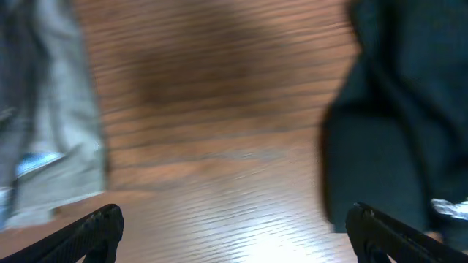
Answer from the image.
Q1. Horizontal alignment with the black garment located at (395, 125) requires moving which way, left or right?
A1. Right

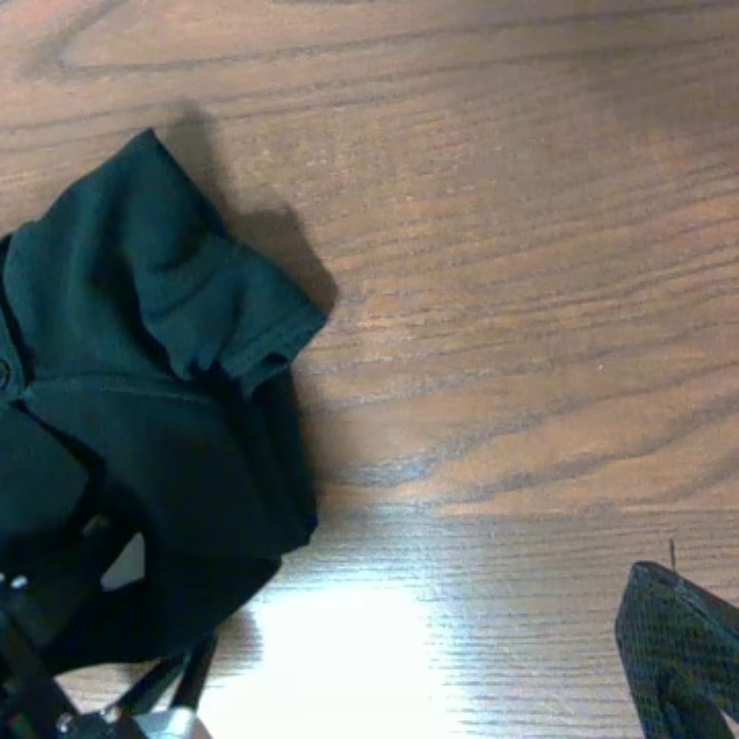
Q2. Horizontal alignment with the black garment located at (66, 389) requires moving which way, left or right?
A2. Left

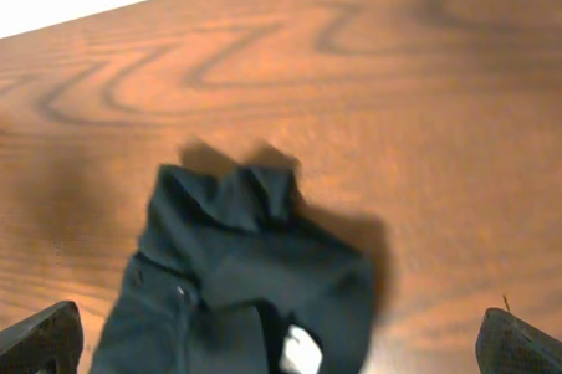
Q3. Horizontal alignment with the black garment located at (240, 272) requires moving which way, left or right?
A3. Left

